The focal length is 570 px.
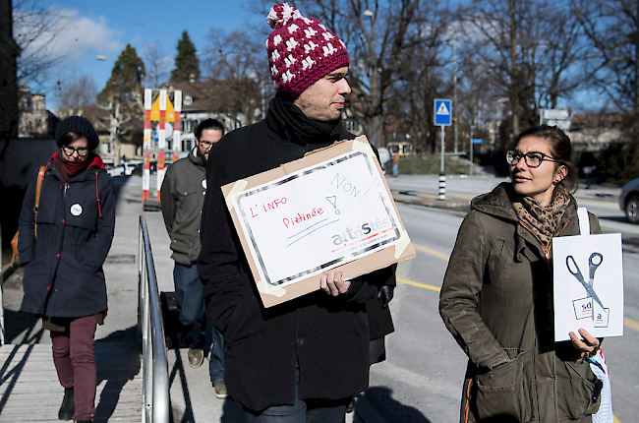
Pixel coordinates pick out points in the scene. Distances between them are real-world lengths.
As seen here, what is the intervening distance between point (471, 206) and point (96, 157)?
8.53 ft

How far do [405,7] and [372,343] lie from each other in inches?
1351

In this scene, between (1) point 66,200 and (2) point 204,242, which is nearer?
(2) point 204,242

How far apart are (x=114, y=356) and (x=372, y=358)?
2.72 meters

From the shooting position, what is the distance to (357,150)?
74.7 inches

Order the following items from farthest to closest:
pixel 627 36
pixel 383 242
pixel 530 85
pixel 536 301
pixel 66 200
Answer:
1. pixel 530 85
2. pixel 627 36
3. pixel 66 200
4. pixel 536 301
5. pixel 383 242

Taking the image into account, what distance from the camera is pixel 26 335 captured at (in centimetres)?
568

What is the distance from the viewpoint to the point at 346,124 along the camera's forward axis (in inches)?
3039

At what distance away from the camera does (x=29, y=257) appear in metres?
3.47

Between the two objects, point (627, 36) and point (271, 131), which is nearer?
point (271, 131)

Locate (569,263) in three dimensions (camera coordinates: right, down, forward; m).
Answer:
(0.91, 0.19, 2.07)

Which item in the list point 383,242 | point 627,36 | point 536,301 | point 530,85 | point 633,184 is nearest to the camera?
point 383,242

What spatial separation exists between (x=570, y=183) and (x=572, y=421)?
37.7 inches

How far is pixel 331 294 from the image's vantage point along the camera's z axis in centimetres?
184

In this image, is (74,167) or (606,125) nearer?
(74,167)

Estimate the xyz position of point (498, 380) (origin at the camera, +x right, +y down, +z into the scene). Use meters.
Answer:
(0.67, 0.63, 2.13)

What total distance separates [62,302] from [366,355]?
223cm

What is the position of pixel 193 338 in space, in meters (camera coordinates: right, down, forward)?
(-1.08, 1.09, 4.92)

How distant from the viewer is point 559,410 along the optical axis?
2.12 metres

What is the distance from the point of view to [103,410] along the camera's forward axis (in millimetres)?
3904

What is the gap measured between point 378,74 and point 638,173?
1610cm

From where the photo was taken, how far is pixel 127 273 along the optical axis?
8.52m

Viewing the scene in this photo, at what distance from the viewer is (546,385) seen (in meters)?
2.13
